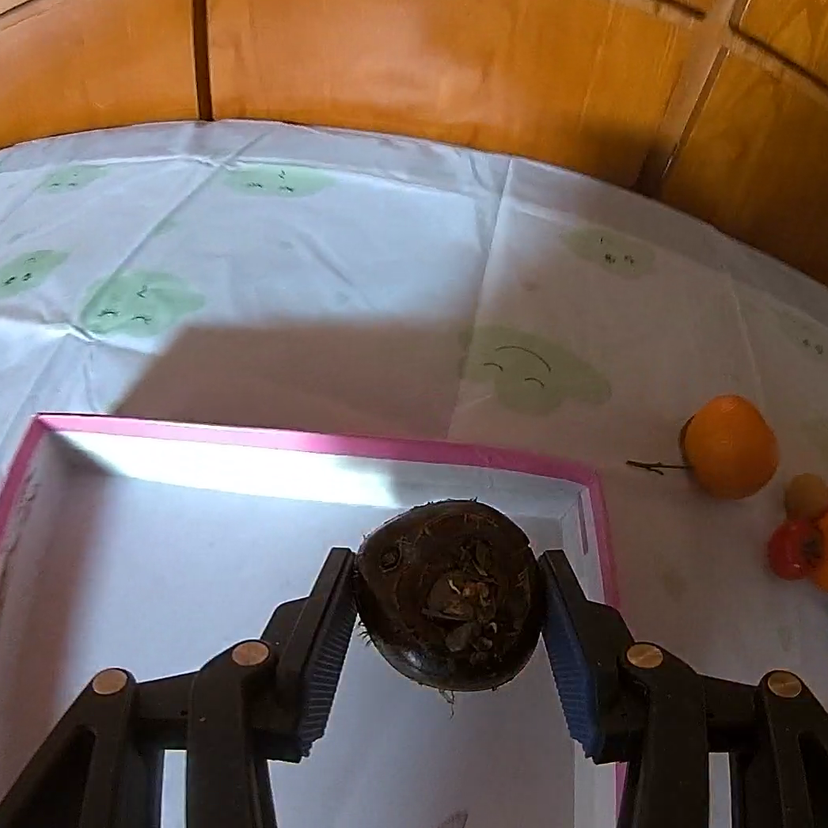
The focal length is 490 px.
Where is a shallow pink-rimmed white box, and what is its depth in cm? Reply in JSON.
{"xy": [142, 546], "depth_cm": 13.2}
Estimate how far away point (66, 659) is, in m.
0.106
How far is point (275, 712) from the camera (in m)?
0.063
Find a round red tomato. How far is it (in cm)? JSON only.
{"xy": [794, 546], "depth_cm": 15.6}
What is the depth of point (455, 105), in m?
0.302
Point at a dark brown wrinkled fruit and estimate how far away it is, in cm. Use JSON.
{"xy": [450, 597], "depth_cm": 9.4}
